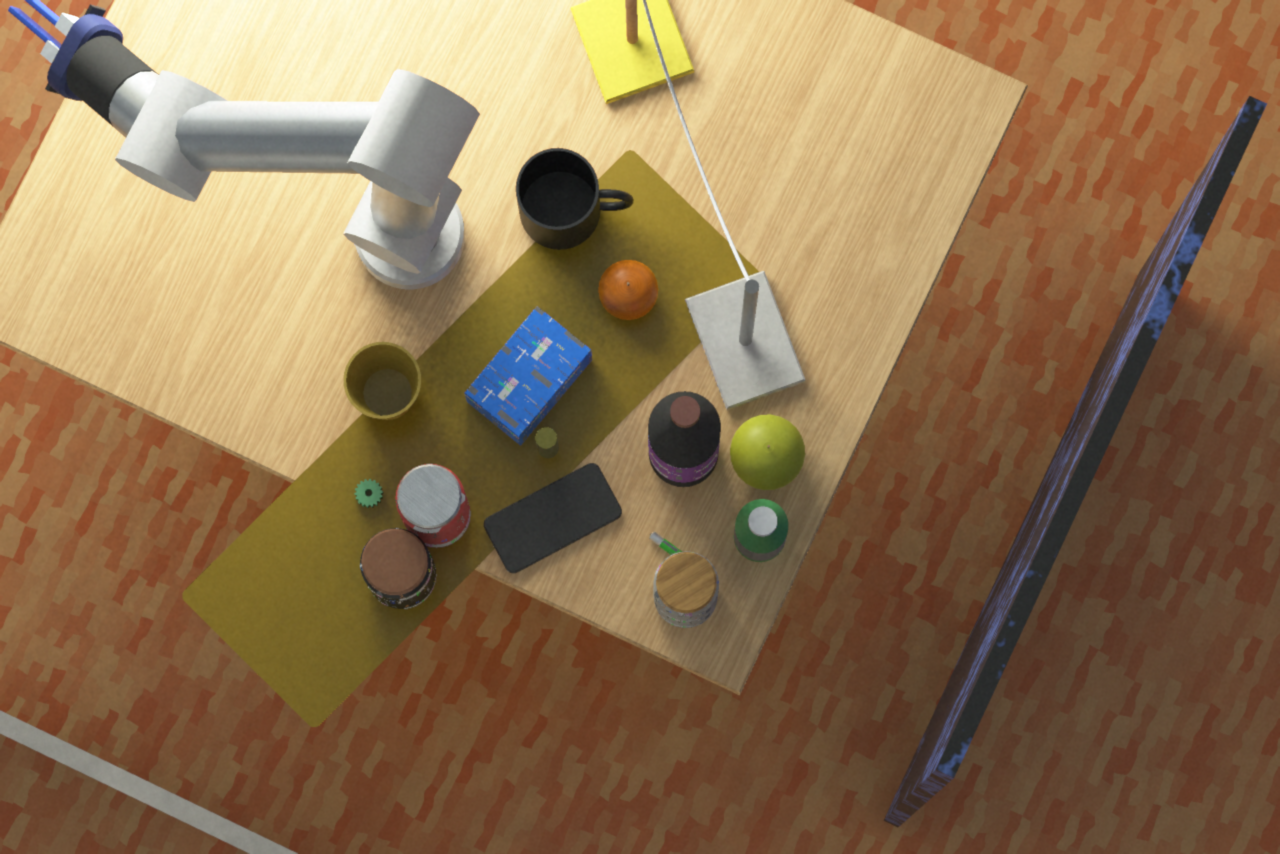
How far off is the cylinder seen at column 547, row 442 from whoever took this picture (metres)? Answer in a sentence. The estimated depth of the cylinder seen at column 547, row 442 from the camera is 4.40 m.
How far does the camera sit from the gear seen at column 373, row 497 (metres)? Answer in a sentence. The depth of the gear seen at column 373, row 497 is 4.45 m.
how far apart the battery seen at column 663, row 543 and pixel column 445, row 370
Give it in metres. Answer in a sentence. A straight line from the battery seen at column 663, row 543 to pixel column 445, row 370 would be 0.30 m long.
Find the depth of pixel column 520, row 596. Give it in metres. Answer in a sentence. From the lens, pixel column 520, row 596 is about 5.13 m away.
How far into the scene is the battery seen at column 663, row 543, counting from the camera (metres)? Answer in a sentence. From where the picture was taken, the battery seen at column 663, row 543 is about 4.44 m away.
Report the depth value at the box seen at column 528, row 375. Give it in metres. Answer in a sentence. Measured from the camera, the box seen at column 528, row 375 is 4.42 m away.
